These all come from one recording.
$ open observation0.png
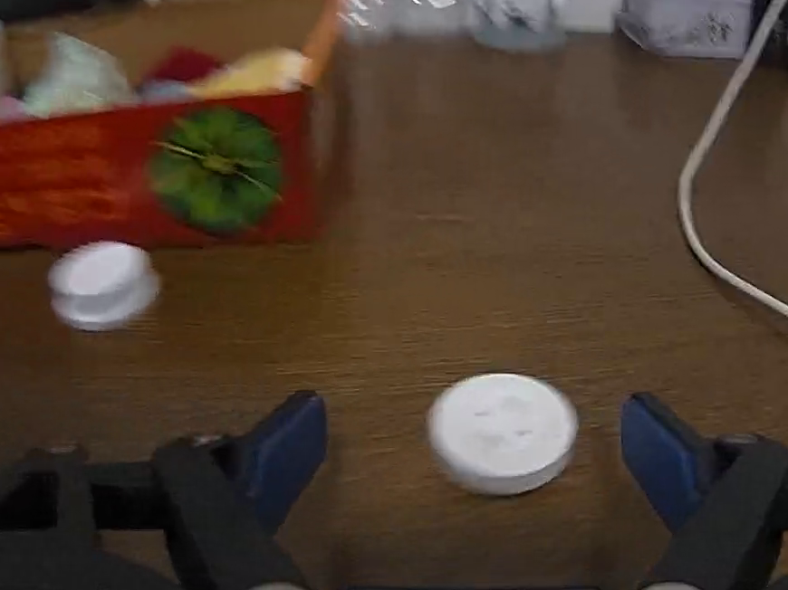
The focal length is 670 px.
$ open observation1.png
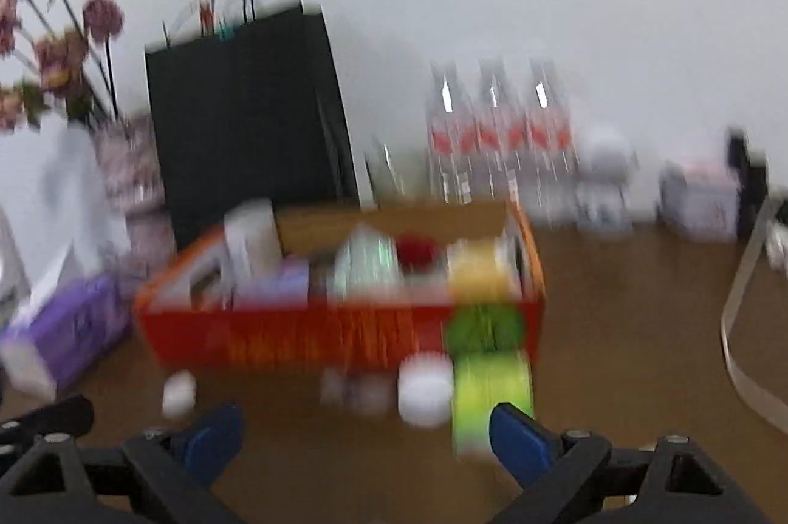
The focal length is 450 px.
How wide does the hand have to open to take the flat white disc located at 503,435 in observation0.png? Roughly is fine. 4 cm
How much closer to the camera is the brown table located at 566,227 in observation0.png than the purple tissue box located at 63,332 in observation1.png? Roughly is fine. 7 cm
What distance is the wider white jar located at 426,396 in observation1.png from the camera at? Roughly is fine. 29 cm
